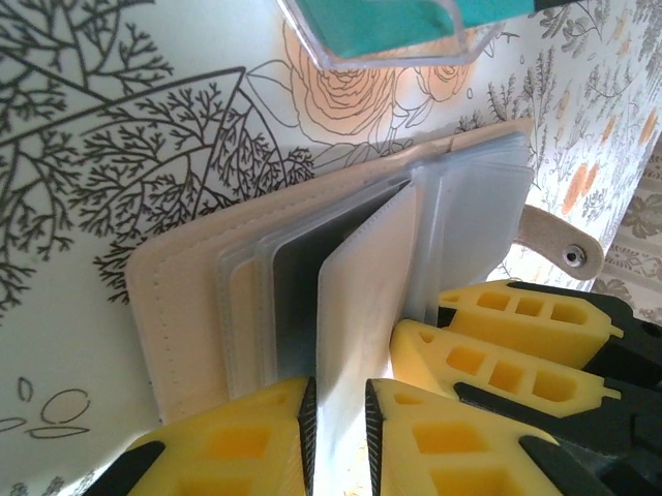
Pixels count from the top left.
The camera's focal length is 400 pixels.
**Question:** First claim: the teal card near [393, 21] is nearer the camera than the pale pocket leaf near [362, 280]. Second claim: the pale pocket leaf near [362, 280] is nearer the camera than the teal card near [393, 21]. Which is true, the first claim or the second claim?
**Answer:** The first claim.

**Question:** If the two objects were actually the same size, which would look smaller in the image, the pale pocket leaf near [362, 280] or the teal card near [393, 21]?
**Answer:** The pale pocket leaf.

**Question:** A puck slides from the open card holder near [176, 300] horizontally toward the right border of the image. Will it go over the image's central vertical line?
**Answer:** Yes.

